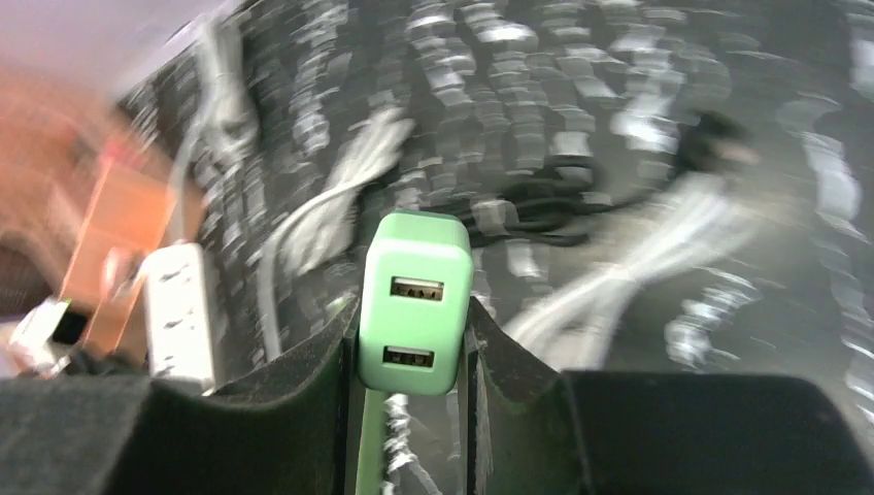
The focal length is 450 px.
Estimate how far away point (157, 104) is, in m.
0.602
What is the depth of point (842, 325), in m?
0.262
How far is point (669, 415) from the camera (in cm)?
3.3
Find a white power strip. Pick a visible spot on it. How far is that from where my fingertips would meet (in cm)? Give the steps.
Where the fingertips would meet: at (414, 305), depth ~ 14.9 cm
White power strip: at (183, 322), depth ~ 47.1 cm
Forward = object depth - fingertip depth = 47.1 - 14.9 = 32.2 cm
Right of the fingertips ~ -26.2 cm
Down from the fingertips ~ 5.7 cm
Total distance = sqrt(forward**2 + right**2 + down**2) = sqrt(32.2**2 + (-26.2)**2 + 5.7**2) = 41.9 cm
